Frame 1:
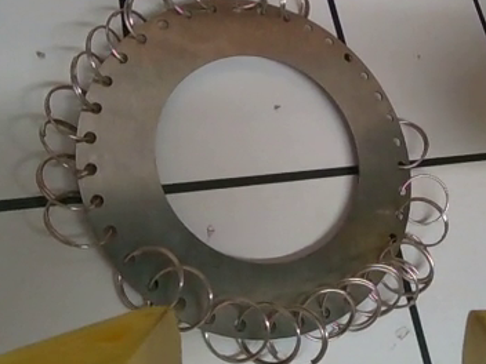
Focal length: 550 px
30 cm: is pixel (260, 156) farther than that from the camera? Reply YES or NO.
NO
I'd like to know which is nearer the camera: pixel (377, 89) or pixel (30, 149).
Closer: pixel (30, 149)
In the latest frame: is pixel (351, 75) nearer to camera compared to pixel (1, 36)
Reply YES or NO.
NO
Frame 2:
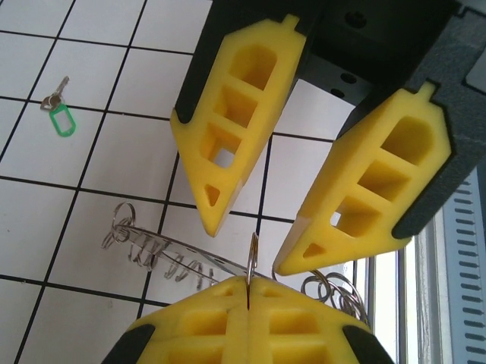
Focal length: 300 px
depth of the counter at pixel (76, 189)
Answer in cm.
Around 32.5 cm.
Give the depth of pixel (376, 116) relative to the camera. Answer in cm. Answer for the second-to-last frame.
Around 24.6 cm.
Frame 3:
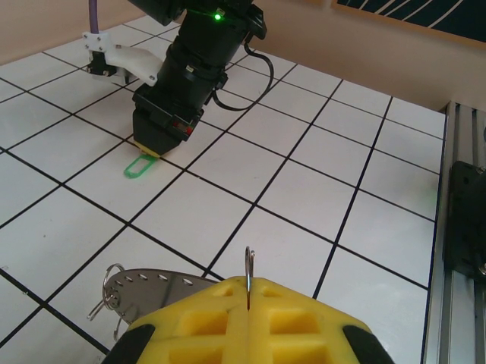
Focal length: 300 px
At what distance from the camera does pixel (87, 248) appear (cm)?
It's roughly 29.2 cm from the lens.
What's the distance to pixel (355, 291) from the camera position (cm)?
It's roughly 29.1 cm from the lens.
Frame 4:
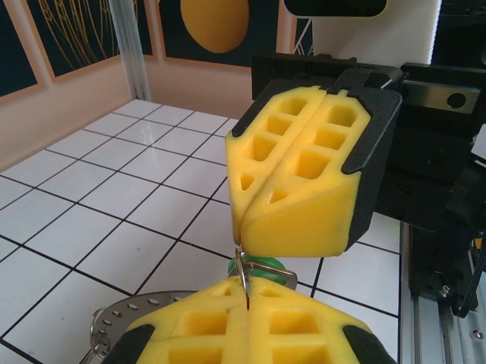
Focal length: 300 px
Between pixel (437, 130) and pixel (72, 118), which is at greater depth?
Pixel (72, 118) lies farther out.
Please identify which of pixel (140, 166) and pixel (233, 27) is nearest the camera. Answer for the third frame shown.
Pixel (233, 27) is nearer the lens.
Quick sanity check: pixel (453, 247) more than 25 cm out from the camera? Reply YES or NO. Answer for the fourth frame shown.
YES
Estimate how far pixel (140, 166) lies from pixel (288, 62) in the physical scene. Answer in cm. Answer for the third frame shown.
It comes to 41.2 cm.
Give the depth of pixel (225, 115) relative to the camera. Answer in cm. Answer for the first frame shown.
About 22.5 cm from the camera.
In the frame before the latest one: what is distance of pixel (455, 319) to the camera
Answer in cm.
It's roughly 28.1 cm from the lens.
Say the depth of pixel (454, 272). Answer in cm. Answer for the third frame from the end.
Looks like 29.4 cm.
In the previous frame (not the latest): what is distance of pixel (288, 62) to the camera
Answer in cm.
Roughly 63.0 cm.
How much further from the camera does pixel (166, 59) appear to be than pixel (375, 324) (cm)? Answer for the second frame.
Depth difference is 10.5 cm.
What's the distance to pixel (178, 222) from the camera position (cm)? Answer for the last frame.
About 46.4 cm from the camera.
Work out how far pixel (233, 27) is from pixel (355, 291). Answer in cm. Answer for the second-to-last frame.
That's roughly 27.0 cm.
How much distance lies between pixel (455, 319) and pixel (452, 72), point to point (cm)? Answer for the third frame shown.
They're about 48.2 cm apart.
